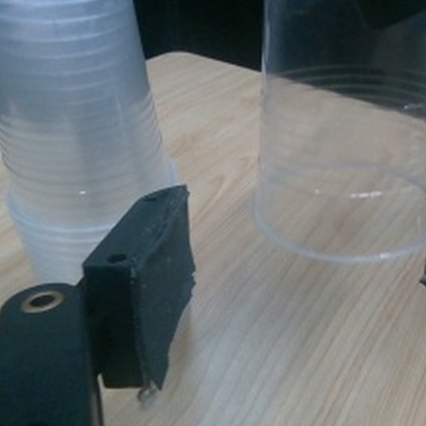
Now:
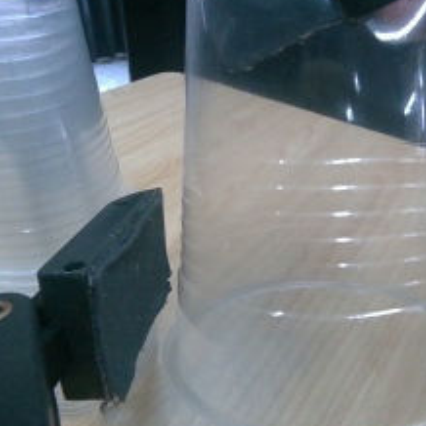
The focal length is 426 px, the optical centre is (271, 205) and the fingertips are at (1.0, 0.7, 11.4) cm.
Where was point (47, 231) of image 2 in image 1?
[100, 194]
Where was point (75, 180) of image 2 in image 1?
[125, 148]
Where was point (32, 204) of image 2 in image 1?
[88, 168]
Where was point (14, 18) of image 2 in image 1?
[82, 0]
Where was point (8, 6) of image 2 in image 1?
out of view
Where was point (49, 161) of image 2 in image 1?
[104, 130]
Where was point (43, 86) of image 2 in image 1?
[103, 62]
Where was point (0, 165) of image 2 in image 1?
[62, 133]
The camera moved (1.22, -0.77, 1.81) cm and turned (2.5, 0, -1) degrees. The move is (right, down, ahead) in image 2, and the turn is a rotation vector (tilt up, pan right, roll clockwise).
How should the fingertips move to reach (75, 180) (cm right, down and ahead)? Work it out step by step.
Same point in image 1: (125, 148)
Lens distortion: small
With the camera's turn undone = (125, 148) rotated by (-2.5, 0, 1) degrees = (127, 164)
Parallax in x = 127 - 75 = 52 px
Pixels from centre = 127 - 271 = -144 px
Depth = (focal length · move right - pixels from centre · move ahead) / parallax = (426 · 1.22 - (-144) · 1.81) / 52 = (519.72 - (-260.64)) / 52 = 780.36 / 52 = 15.0 cm
Right of the camera = (x - centre x) · depth / focal length = (75 - 271) · 15.0 / 426 = -6.9 cm
Down from the camera = (y - centre y) · depth / focal length = (180 - 205) · 15.0 / 426 = -0.9 cm
From the fingertips = (right, down, depth) - fingertips = (-6.9, -0.9, 15.0) - (1.0, 0.7, 11.4) = (-7.9, -1.6, 3.6) cm
Is that point where the fingertips would close? no
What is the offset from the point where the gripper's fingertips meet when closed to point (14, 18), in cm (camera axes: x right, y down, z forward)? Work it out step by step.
Same point in image 1: (82, 0)
Lens distortion: small
With the camera's turn undone = (82, 0) rotated by (-2.5, 0, 1) degrees = (89, 19)
Parallax in x = 89 - 14 = 75 px
Pixels from centre = 89 - 271 = -182 px
Depth = (focal length · move right - pixels from centre · move ahead) / parallax = (426 · 1.22 - (-182) · 1.81) / 75 = (519.72 - (-329.42)) / 75 = 849.14 / 75 = 11.3 cm
Right of the camera = (x - centre x) · depth / focal length = (14 - 271) · 11.3 / 426 = -6.8 cm
Down from the camera = (y - centre y) · depth / focal length = (18 - 205) · 11.3 / 426 = -5.0 cm
From the fingertips = (right, down, depth) - fingertips = (-6.8, -5.0, 11.3) - (1.0, 0.7, 11.4) = (-7.8, -5.7, -0.1) cm
Is that point where the fingertips would close? no
